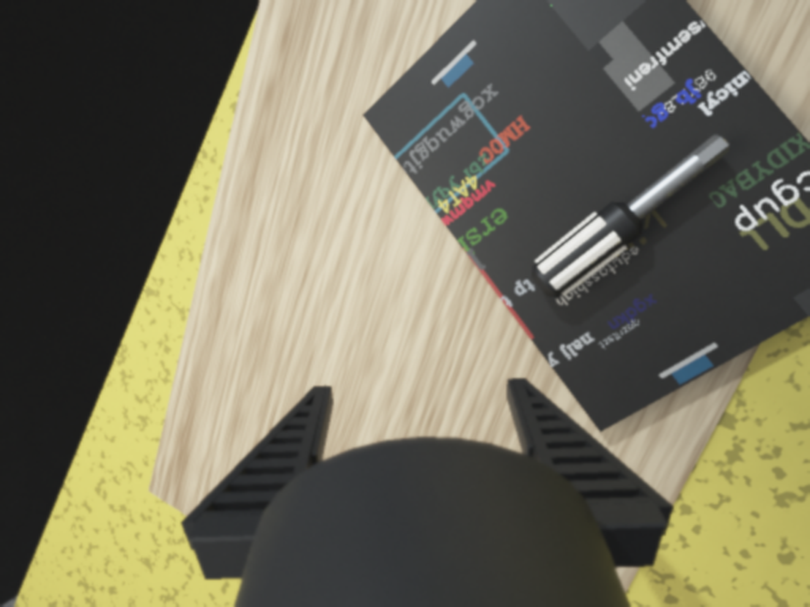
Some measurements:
Q1. What lateral offset separates the book from the gripper's fingertips? No need to be exact.
A1. 70 millimeters to the right

Q2. My fingers vs the screwdriver: how far apart, left to right? No need to be exact.
A2. 75 millimeters to the right

Q3. from the fingertips, is the spot at (442, 185) under 67 millimeters away
True or false?
A3. false

Q4. Which side would I find the spot at (714, 144) on relative to my fingers, left or right?
A4. right

Q5. what's the side-to-side gap from the fingers to the spot at (663, 588)
No need to be exact.
A5. 113 millimeters to the right

Q6. How much more must the gripper move forward for its fingers to be level with the screwdriver? No need to be exact.
A6. around 56 millimeters

Q7. How far forward is the book, measured from the fingertips along where the gripper points? No need to be exact.
A7. around 88 millimeters

